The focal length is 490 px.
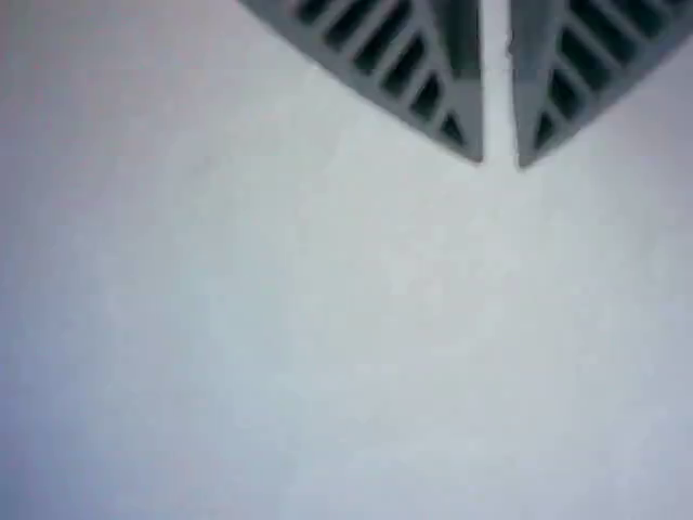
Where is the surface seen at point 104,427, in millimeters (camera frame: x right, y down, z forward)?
(-90, 62, 182)

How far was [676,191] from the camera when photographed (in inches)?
7.86

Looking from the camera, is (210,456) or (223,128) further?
(223,128)

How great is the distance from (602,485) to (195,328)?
0.154 metres

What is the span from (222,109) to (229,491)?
0.174m

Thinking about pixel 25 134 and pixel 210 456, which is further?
pixel 25 134

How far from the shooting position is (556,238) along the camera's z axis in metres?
0.196

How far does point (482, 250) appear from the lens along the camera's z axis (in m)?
0.198

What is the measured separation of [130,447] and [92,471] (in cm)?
1.5

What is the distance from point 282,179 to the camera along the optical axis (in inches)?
8.94

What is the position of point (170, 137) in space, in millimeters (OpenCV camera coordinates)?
(-88, -62, 245)

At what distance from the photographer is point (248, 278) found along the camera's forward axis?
0.205m

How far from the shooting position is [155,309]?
20.4 centimetres

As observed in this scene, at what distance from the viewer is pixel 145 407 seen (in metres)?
0.184

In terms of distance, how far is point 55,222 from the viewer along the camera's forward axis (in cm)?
23.0

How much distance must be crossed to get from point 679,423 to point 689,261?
6.2 centimetres

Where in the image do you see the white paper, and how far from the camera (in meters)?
(326, 347), 0.186 meters
